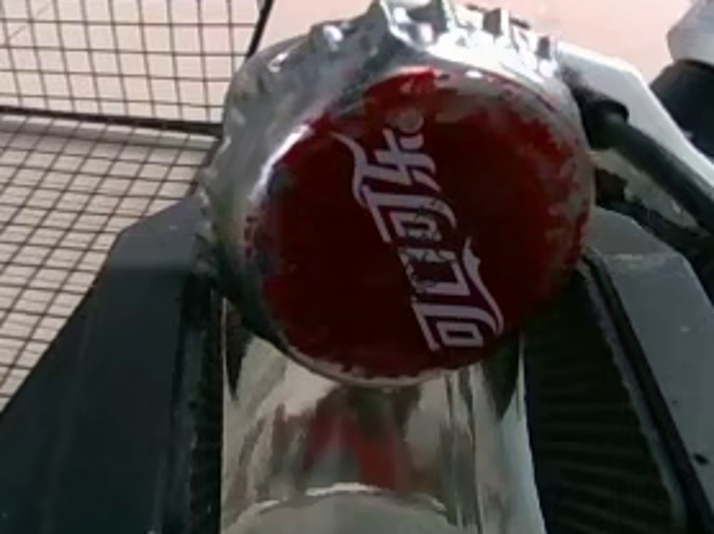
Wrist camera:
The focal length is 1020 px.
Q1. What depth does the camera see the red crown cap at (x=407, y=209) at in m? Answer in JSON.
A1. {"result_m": 0.07}

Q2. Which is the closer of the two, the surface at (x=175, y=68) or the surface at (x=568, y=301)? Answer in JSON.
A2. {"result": "surface at (x=568, y=301)"}

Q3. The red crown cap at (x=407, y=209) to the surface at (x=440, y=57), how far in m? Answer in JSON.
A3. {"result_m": 0.01}

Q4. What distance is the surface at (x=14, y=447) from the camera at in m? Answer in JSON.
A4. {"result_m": 0.06}

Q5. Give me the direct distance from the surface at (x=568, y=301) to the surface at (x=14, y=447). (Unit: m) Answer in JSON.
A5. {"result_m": 0.04}

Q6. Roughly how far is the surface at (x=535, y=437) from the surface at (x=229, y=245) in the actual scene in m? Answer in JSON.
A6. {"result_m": 0.03}

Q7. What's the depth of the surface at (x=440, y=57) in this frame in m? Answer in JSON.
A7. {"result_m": 0.07}

